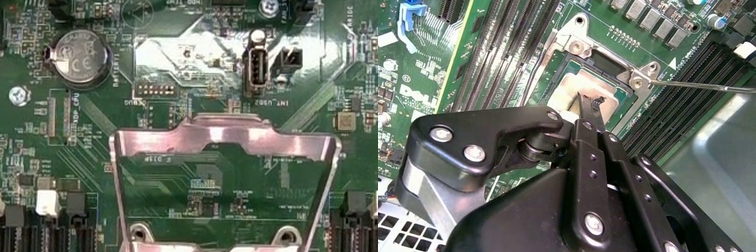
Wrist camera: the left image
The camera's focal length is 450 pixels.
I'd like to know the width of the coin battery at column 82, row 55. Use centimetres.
2.2 cm.
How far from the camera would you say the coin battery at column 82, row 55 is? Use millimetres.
166 mm.
